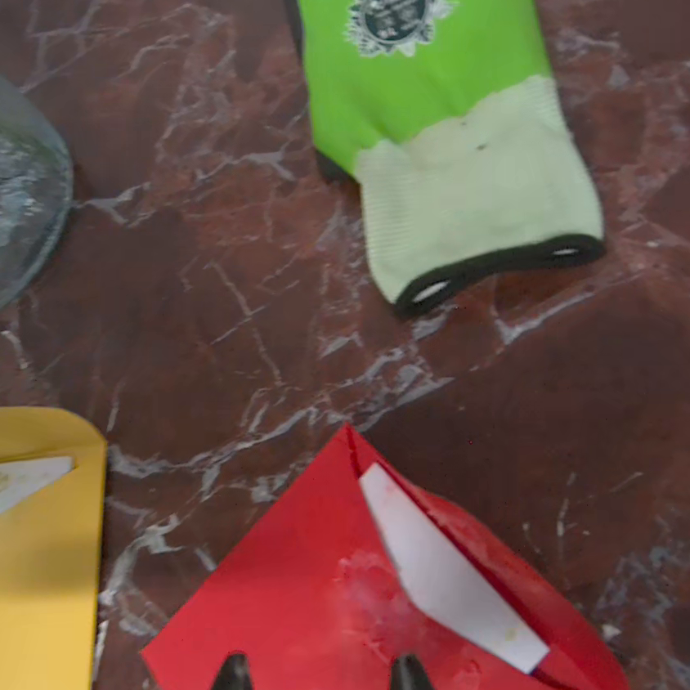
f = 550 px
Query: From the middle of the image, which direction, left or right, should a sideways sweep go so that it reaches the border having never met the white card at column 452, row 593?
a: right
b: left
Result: b: left
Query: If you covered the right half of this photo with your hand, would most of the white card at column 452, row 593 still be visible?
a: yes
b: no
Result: b: no
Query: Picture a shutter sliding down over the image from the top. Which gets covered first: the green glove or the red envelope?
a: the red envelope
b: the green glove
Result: b: the green glove
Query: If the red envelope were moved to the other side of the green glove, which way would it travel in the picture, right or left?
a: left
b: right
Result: b: right
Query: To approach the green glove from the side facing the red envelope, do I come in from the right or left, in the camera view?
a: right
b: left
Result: b: left
